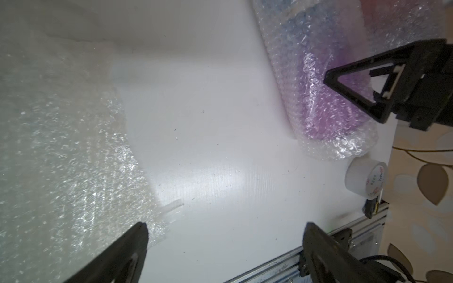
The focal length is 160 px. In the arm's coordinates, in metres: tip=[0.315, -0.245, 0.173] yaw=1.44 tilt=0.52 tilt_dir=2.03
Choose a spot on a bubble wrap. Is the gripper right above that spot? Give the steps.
Bubble wrap: at (74, 186)
Going straight down, the gripper lands at: (179, 158)
Error right in the image ~ -0.122 m
Error up in the image ~ -0.017 m
Image right, in the arm's axes = (cos(yaw), sin(yaw)) = (cos(1.44), sin(1.44)) = (0.130, 0.991)
Image up, in the arm's axes = (-sin(yaw), cos(yaw)) = (-0.991, 0.130)
Move = error right * image right + error up * image up = -0.122 * (0.130, 0.991) + (-0.017) * (-0.991, 0.130) = (0.001, -0.123) m
Target = tip + move = (0.315, -0.245) + (0.001, -0.123) = (0.316, -0.368) m
Distance to move = sqrt(0.001**2 + (-0.123)**2) = 0.123 m
Lined up (within 0.02 m)? 0.123 >= 0.02, so no
